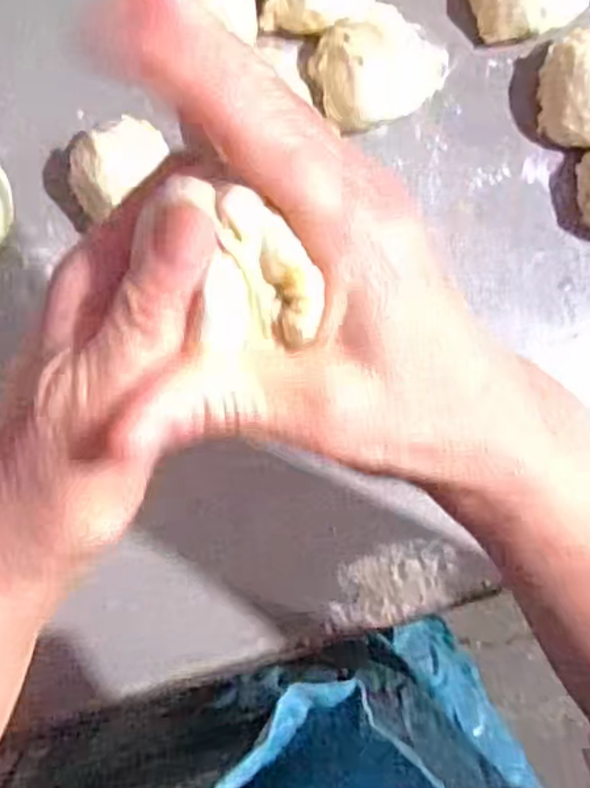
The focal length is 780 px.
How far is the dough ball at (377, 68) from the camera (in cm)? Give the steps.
Endpoints: (323, 114), (446, 51)
True size ≈ 7.1 cm
Size in pixels = sqrt((446 - 323)^2 + (114 - 51)^2) = 138 px
Depth = focal length * true size / size in pixels = 780 * 7.1 / 138 = 40.1 cm
